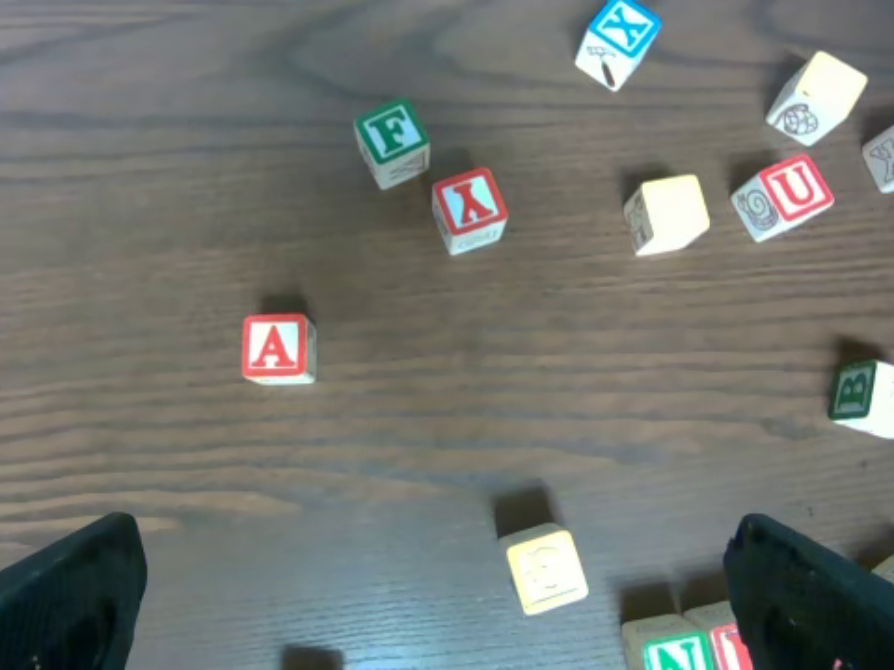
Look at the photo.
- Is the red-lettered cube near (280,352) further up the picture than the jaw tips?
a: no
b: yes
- b
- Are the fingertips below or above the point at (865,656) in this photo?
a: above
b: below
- a
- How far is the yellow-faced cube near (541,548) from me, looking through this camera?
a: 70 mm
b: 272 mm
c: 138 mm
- b
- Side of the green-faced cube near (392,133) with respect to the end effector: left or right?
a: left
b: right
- a
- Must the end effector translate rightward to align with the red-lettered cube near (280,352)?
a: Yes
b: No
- b
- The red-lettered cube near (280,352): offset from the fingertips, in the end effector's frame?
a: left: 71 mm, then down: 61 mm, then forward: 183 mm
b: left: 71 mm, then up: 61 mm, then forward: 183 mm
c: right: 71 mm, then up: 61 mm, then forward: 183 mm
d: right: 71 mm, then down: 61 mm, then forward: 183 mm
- a
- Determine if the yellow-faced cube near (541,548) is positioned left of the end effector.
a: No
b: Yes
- a
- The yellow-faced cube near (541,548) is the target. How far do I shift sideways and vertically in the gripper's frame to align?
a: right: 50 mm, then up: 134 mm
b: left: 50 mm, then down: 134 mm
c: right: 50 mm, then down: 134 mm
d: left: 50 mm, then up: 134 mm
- c
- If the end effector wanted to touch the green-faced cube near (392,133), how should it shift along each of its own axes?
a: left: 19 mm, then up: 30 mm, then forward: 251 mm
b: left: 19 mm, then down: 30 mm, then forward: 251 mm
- a
